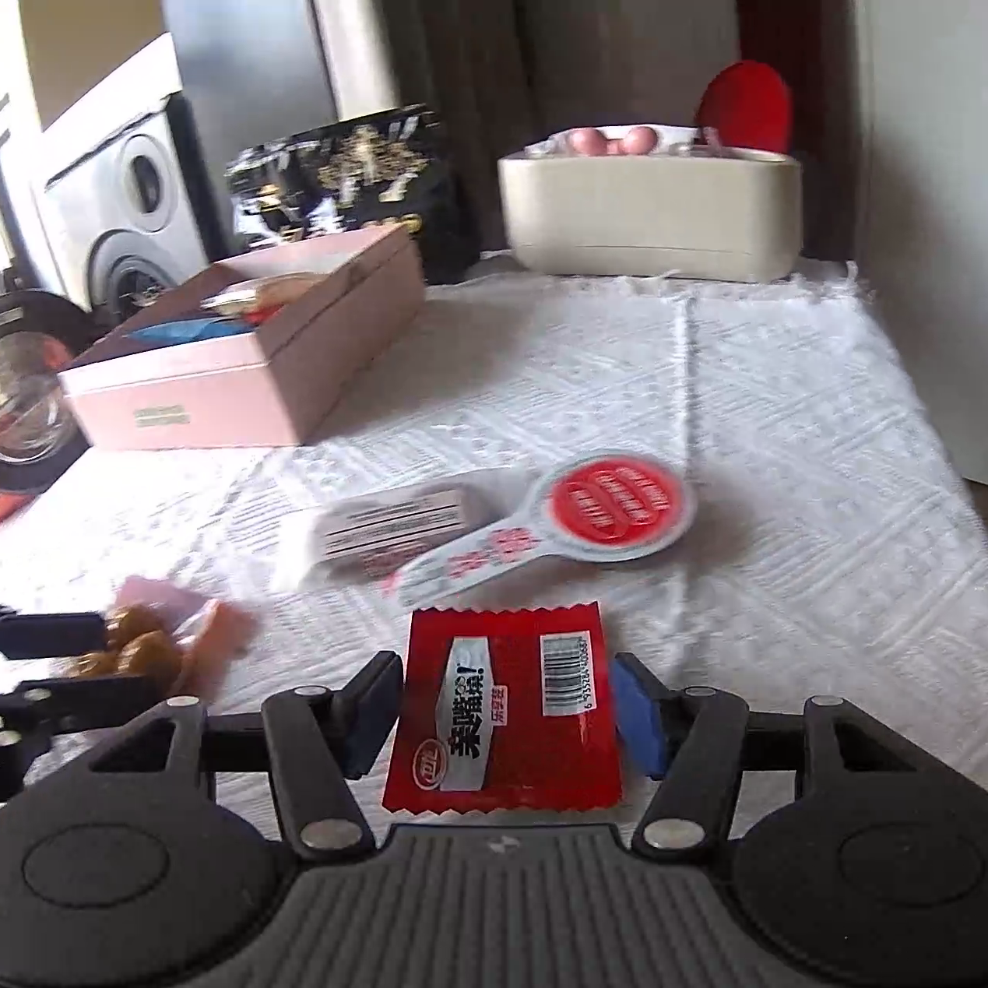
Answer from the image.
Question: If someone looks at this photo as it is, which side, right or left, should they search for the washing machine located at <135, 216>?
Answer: Left

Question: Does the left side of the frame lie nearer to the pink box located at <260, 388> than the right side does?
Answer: Yes

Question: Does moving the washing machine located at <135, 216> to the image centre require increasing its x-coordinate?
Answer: Yes

